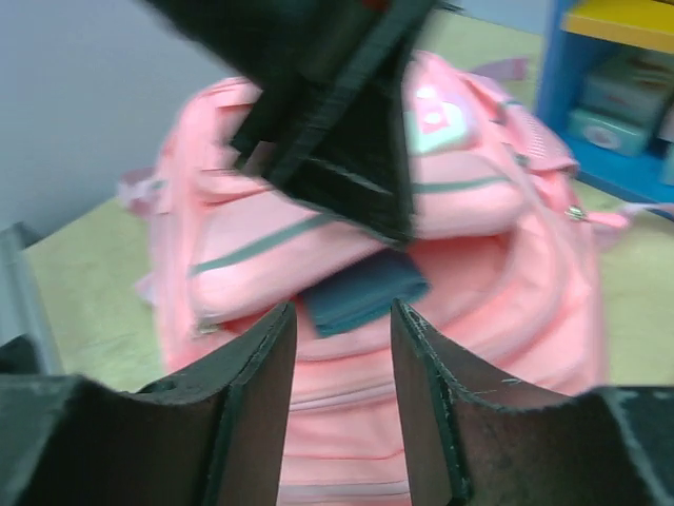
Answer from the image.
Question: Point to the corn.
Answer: Not found

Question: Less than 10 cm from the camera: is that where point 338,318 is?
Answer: No

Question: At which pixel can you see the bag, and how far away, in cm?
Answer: 348,423, 23.5 cm

